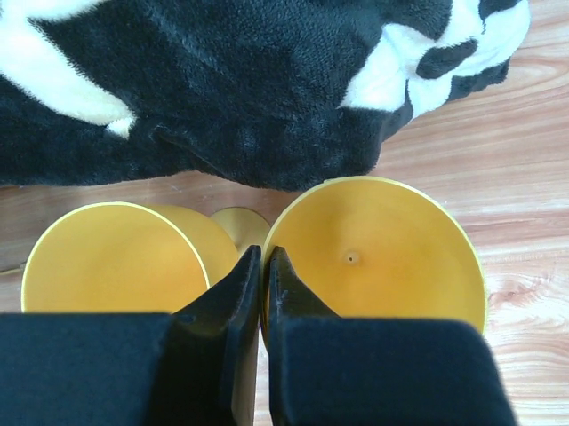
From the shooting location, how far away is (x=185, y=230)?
138mm

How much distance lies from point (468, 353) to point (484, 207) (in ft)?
0.891

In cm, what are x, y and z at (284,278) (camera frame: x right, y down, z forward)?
(0.1, 2.0, 10.4)

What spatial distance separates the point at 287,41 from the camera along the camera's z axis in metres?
0.128

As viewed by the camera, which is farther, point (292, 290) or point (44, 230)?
point (44, 230)

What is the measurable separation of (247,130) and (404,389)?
0.482 ft

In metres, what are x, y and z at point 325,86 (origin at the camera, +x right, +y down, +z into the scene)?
(0.018, -0.052, 0.144)

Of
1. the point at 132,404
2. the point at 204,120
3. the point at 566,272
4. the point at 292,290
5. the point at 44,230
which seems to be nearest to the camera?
the point at 132,404

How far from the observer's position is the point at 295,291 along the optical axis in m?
0.094

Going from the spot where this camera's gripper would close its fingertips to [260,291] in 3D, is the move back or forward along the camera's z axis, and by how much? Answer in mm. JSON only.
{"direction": "back", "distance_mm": 54}

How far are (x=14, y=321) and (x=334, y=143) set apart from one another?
0.142 m

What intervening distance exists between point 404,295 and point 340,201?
2.15 inches

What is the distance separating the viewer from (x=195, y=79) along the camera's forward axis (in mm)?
144

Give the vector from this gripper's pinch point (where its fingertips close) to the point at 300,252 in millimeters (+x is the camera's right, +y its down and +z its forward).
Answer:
(15, 0, 10)

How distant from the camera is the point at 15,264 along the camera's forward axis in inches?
13.37

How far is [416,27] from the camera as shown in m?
0.154

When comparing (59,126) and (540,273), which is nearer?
(59,126)

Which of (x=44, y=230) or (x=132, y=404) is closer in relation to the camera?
(x=132, y=404)

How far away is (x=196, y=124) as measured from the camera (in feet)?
0.551

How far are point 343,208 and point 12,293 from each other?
35.9 cm

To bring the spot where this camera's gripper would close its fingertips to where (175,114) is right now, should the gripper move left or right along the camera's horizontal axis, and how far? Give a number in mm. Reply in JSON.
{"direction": "left", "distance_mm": 45}

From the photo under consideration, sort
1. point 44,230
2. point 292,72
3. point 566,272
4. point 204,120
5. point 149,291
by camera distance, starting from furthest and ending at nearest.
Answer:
point 44,230 → point 566,272 → point 149,291 → point 204,120 → point 292,72

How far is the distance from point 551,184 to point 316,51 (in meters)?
0.229

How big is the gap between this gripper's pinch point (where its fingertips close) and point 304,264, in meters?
0.023

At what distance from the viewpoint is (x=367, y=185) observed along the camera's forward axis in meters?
0.143

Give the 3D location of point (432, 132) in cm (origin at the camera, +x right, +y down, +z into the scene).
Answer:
(11.8, -6.2, 27.0)

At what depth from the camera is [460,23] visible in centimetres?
15.7
